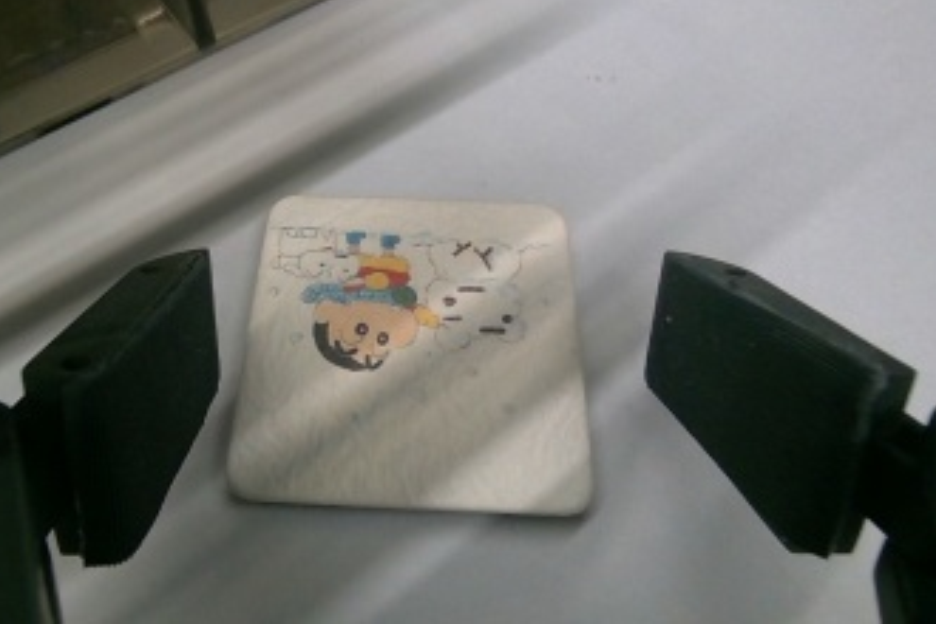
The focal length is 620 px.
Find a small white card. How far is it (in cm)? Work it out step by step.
Position in the image: (412, 404)
Edge pixels: (249, 346), (581, 362)
Apparent size = √((581 - 249)² + (362 - 346)²) = 332 px
True size ≈ 5.7 cm
Distance from the camera = focal length · true size / apparent size = 620 · 5.7 / 332 = 10.6 cm
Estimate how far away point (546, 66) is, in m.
0.144
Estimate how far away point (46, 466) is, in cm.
6.3
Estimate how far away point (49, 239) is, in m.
0.121
